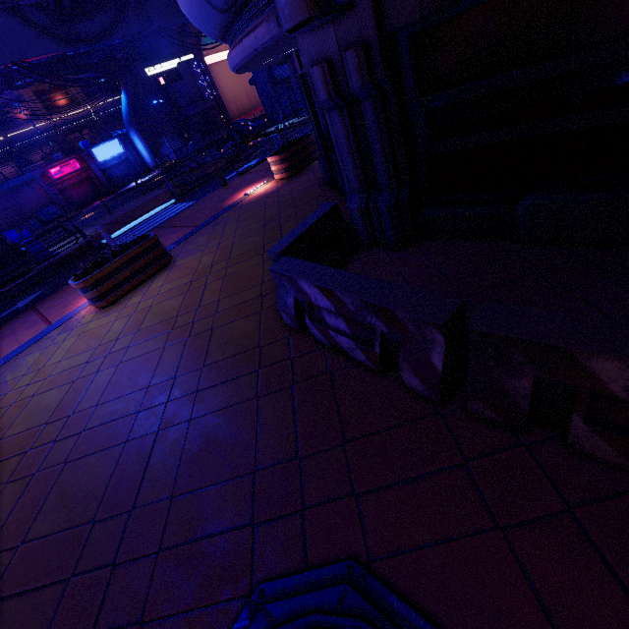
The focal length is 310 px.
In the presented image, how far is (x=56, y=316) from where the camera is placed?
852 centimetres

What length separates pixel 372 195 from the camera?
16.1 feet

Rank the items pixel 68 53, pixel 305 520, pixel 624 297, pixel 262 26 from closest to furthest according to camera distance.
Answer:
pixel 305 520 → pixel 624 297 → pixel 262 26 → pixel 68 53

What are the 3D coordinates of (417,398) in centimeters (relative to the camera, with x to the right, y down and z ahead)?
(96, 78, 293)

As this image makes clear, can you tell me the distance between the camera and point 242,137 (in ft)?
75.7

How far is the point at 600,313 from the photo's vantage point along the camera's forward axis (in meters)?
2.94

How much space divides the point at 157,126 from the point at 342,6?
45.2 m

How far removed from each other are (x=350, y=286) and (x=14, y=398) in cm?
666

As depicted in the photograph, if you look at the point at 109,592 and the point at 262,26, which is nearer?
the point at 109,592

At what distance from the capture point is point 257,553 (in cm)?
241

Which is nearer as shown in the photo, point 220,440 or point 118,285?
point 220,440

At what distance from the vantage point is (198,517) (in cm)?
280

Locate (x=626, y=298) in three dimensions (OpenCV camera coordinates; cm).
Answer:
(294, -15, 296)

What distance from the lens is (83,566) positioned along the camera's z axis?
2822 millimetres

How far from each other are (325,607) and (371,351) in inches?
76.4

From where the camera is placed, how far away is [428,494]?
91.0 inches

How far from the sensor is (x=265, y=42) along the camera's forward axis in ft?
12.6

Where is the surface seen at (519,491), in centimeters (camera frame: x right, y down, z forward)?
(139, 121, 214)

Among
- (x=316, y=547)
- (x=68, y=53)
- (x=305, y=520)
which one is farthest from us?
(x=68, y=53)

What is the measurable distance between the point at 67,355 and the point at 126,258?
2566 millimetres

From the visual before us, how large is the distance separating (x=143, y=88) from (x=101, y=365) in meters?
44.8

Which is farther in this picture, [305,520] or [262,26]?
[262,26]

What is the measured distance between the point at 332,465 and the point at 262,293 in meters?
3.41
